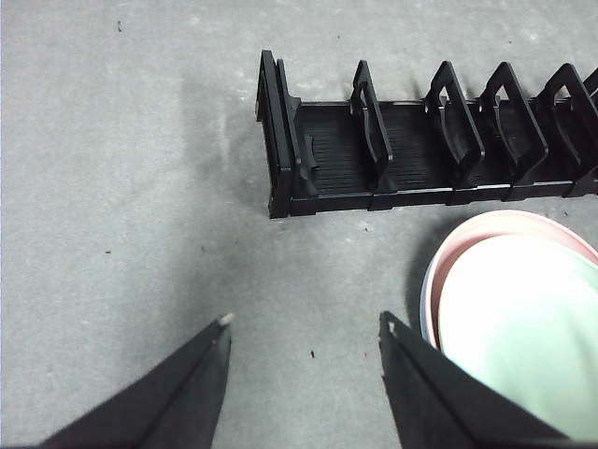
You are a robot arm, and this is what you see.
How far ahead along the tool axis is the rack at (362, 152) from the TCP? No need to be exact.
0.31 meters
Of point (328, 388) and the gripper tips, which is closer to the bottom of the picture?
point (328, 388)
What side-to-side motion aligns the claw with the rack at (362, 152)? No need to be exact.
0.05 meters right
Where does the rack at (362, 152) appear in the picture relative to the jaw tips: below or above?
above
